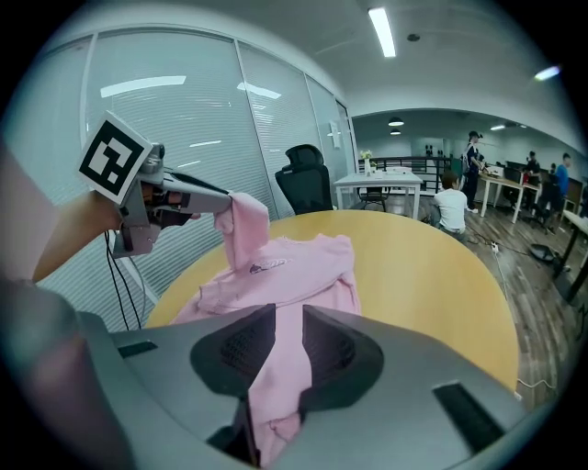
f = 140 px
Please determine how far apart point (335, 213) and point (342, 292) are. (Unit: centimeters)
Approximately 52.1 cm

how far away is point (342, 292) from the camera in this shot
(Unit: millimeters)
Approximately 248 mm

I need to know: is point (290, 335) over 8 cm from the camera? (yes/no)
Yes

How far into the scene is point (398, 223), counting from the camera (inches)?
Approximately 17.8 in

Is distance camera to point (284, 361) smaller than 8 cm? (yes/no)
No

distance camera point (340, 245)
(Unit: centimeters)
Approximately 36.5 cm

